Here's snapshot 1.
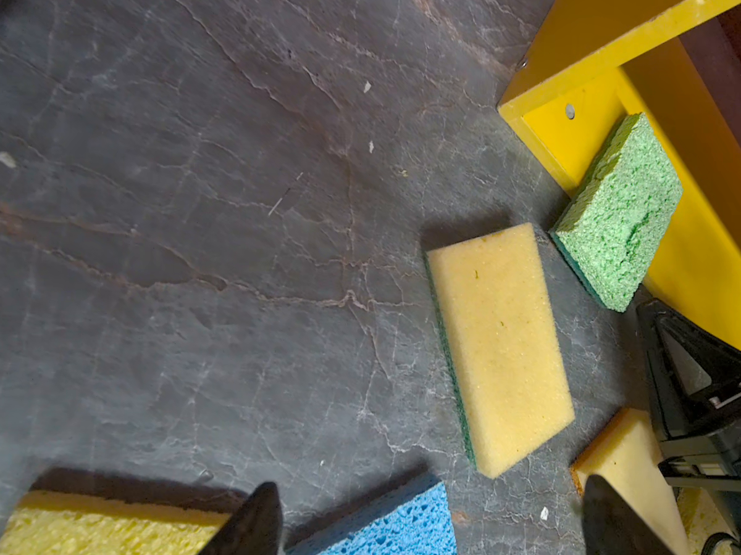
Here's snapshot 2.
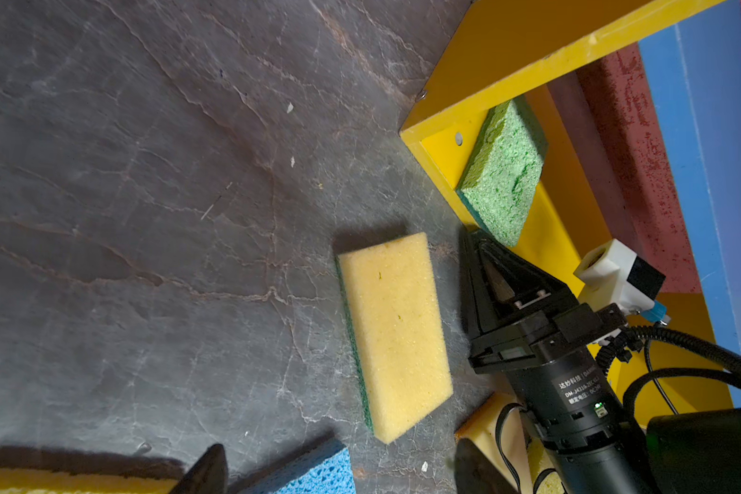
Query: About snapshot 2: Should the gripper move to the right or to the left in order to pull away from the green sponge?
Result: left
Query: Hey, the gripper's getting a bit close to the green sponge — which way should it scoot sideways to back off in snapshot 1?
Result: left
